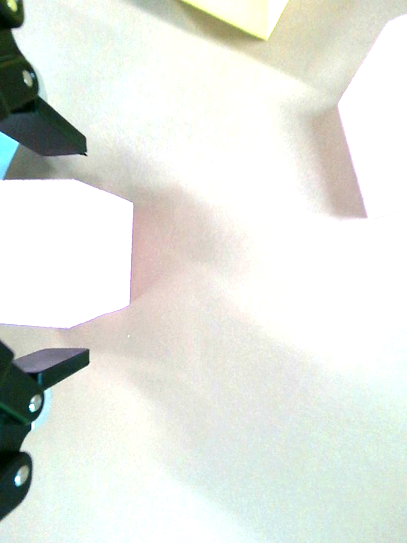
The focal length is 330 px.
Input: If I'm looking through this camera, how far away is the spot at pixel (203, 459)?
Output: 190 millimeters
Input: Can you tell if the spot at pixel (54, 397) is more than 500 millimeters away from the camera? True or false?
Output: false
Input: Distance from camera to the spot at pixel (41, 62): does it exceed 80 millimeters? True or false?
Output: true
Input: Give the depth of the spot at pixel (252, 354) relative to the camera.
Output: 182 millimeters
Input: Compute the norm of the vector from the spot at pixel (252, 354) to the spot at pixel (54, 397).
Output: 126 millimeters
